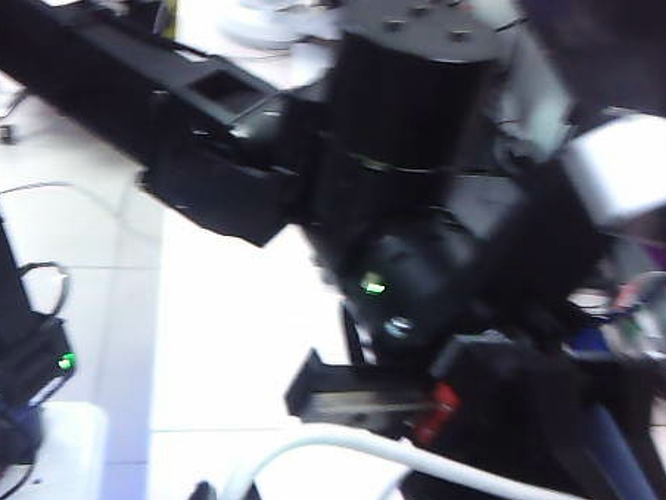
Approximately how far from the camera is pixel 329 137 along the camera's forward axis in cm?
26.1

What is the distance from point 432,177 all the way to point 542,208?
55 millimetres

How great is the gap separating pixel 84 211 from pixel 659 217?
7.141 feet

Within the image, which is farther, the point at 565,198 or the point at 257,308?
the point at 257,308

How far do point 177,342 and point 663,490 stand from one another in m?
0.58

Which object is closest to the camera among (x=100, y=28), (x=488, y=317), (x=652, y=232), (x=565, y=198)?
(x=652, y=232)

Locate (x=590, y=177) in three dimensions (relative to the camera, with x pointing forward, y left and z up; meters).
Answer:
(0.186, -0.069, 0.020)

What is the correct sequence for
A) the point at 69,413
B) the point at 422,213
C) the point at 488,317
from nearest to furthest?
the point at 488,317
the point at 422,213
the point at 69,413

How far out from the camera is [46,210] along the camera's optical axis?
212.3cm

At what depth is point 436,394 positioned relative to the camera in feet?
0.68

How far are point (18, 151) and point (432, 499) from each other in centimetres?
247.0

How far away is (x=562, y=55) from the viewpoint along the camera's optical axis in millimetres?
1048

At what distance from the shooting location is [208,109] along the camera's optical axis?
0.28 m

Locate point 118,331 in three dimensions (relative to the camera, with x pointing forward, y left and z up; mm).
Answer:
(1805, 584, -221)

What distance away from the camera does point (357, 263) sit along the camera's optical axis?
0.27m

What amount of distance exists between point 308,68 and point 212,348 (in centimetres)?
73.3

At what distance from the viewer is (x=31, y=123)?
8.186 feet

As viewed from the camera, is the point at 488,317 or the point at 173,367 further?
the point at 173,367

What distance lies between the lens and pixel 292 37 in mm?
1344

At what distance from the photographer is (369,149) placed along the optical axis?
0.25 metres

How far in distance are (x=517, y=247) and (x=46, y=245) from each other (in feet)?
6.62

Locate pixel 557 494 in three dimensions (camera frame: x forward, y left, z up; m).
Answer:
(0.181, -0.058, -0.064)

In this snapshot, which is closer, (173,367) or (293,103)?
(293,103)
